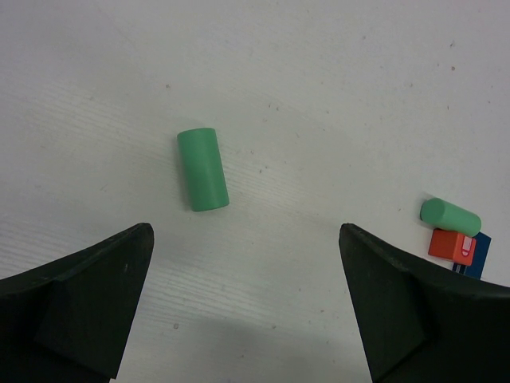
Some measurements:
1. How about the orange-red cube located at (454, 246), does it exceed 6cm across?
No
